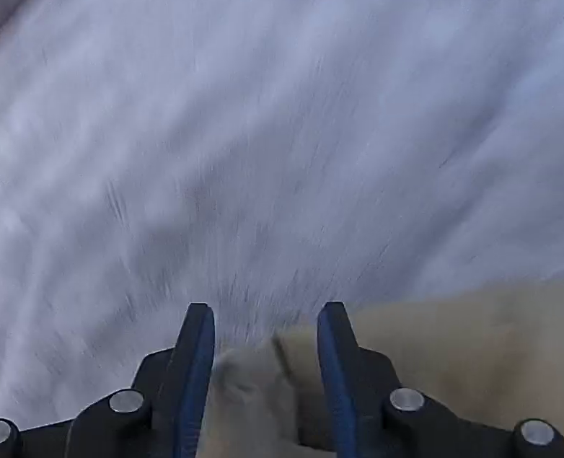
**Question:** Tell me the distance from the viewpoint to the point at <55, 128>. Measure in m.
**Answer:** 0.285 m.

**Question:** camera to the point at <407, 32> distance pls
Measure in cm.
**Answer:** 21.7 cm.

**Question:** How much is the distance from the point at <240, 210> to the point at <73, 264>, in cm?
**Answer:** 11.2 cm.

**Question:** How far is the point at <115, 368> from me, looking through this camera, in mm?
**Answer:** 220 mm.

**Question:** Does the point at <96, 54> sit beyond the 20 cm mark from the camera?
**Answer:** Yep.

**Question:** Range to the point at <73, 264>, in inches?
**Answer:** 9.7 in.

